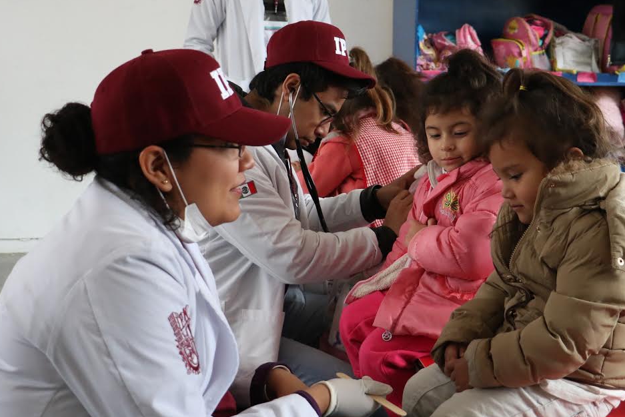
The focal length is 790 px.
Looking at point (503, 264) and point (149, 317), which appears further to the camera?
point (503, 264)

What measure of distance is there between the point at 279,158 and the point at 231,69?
2.20 m

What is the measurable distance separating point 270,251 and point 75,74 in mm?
3563

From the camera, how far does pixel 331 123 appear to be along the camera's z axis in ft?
8.56

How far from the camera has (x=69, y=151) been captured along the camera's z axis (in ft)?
4.14

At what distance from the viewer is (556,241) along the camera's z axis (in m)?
1.44

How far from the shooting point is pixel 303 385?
5.49 ft

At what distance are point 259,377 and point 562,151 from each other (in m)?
0.79

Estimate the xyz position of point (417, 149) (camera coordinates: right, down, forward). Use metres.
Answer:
(0.33, -0.18, 2.45)

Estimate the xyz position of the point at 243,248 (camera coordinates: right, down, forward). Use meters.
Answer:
(-0.18, 0.10, 2.05)

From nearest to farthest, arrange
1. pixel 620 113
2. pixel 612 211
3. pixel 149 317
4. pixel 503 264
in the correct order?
pixel 149 317 < pixel 612 211 < pixel 503 264 < pixel 620 113

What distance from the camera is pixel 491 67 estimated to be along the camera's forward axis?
2133 millimetres

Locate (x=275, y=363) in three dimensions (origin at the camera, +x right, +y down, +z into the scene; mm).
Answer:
(-82, 341, 1744)

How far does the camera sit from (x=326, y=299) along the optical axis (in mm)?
2400

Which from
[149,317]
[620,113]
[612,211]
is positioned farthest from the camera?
[620,113]

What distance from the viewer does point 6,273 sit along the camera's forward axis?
190 inches

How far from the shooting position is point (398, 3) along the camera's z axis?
16.3ft

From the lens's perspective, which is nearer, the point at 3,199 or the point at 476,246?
the point at 476,246

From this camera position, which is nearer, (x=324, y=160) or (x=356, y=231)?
(x=356, y=231)

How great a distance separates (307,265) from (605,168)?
877 mm

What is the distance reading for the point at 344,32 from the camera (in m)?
5.21

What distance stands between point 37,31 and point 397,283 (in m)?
3.81

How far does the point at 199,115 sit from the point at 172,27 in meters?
4.09
